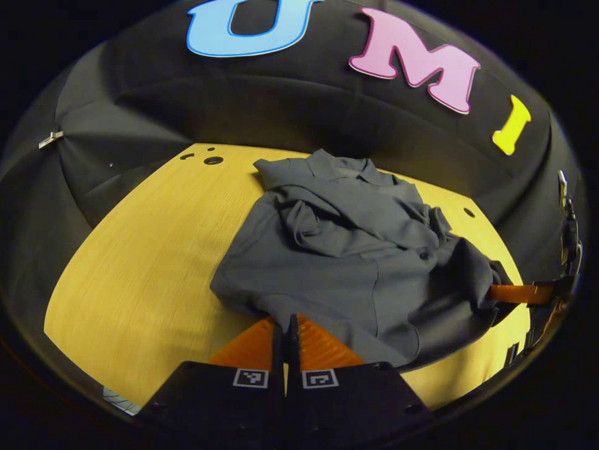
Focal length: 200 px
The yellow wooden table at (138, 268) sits 21.4cm from the camera.
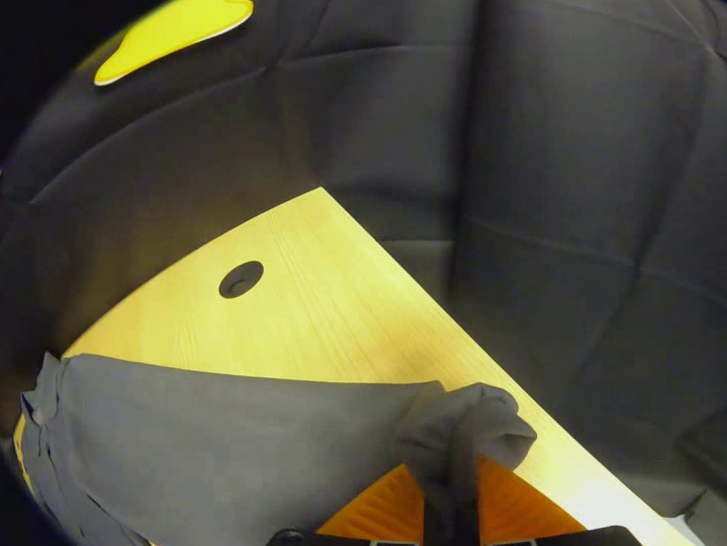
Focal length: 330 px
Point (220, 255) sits 40.2cm from the camera.
